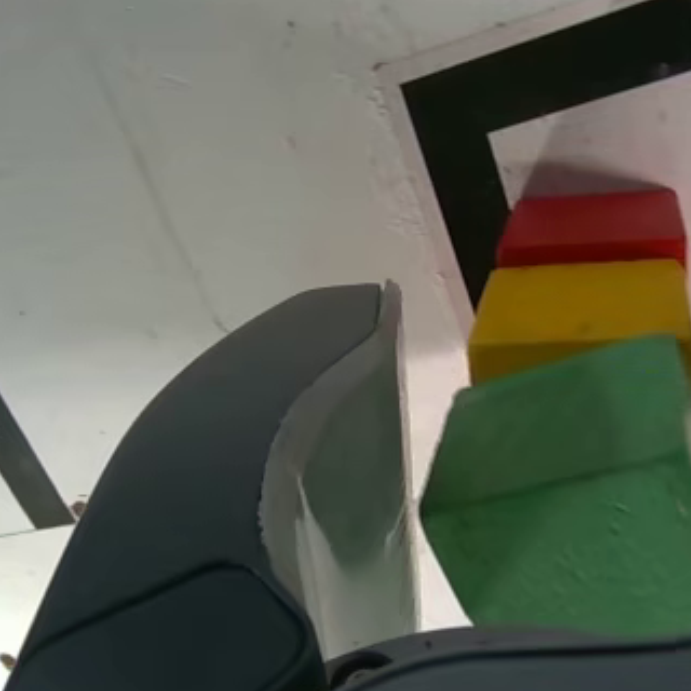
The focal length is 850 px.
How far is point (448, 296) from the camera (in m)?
0.238
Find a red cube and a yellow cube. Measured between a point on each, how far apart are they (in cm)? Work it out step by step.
Red cube: pixel (638, 223), depth ≈ 19.0 cm
Yellow cube: pixel (540, 314), depth ≈ 16.4 cm
Difference across the image ≈ 3.5 cm
Depth difference = 19.0 - 16.4 = 2.6 cm
Straight-line distance = √(difference across the image² + depth difference²) = √(3.5² + 2.6²) = 4.4 cm
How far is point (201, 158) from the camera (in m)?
0.236
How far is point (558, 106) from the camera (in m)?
0.208
